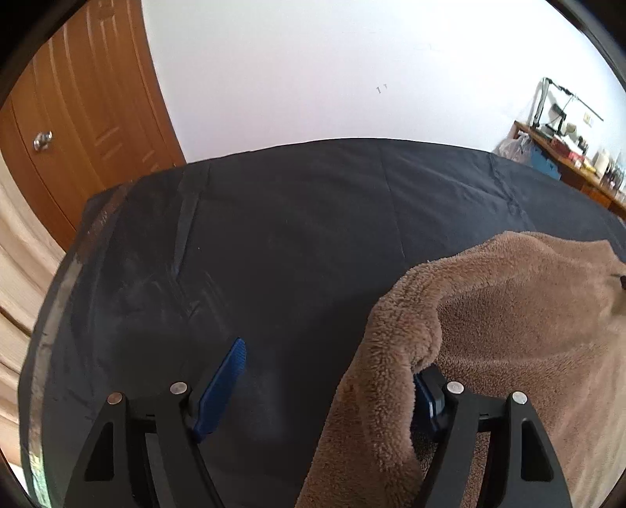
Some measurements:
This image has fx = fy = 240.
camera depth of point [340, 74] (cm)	91.2
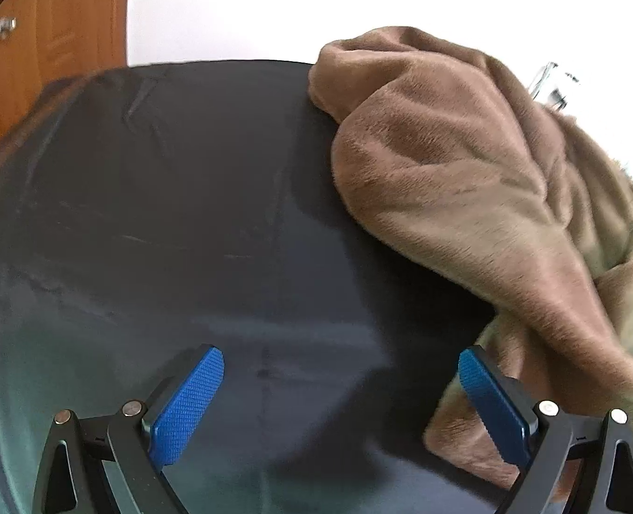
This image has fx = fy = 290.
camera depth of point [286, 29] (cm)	99.4
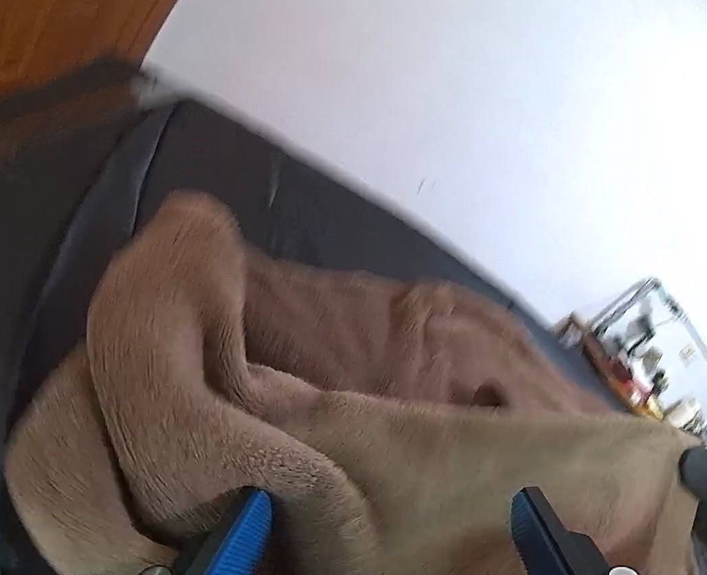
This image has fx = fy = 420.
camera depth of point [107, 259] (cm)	17.2
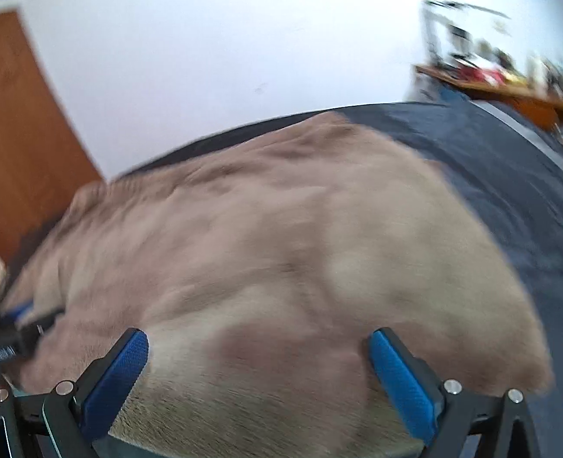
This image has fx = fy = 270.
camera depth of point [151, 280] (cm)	15.9
